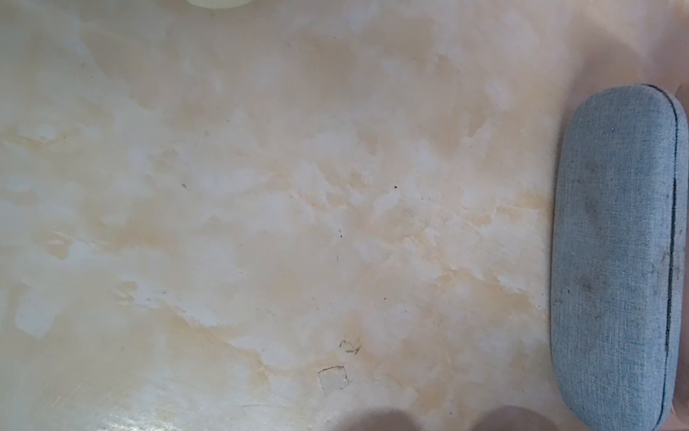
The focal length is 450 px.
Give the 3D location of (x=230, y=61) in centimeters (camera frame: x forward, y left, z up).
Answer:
(20.6, 4.5, 6.1)

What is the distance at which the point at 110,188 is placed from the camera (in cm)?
20.3

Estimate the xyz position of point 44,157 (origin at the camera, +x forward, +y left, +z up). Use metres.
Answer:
(0.201, 0.108, 0.020)

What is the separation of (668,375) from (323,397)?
0.511ft

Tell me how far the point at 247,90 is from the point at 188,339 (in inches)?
3.97

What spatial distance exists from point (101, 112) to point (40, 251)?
54mm

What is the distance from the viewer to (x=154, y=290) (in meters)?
0.206

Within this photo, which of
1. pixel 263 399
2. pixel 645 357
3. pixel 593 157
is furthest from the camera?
pixel 263 399

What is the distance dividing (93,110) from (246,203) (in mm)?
63

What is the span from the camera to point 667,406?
0.171 meters

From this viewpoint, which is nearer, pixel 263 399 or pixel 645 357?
pixel 645 357

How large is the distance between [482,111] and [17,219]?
0.195 meters

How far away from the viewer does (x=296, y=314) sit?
21.1cm

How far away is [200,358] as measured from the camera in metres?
0.208

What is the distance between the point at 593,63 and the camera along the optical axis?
22.2 centimetres

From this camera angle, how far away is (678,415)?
181 mm

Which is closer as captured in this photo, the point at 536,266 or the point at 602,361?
the point at 602,361

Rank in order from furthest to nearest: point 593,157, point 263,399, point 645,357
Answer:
point 263,399 → point 593,157 → point 645,357

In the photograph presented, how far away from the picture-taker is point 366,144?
0.212m

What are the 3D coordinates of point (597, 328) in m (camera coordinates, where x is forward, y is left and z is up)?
(0.186, -0.116, -0.049)

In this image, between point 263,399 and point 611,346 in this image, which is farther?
point 263,399

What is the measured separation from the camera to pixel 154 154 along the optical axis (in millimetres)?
204

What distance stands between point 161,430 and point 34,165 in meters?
0.108
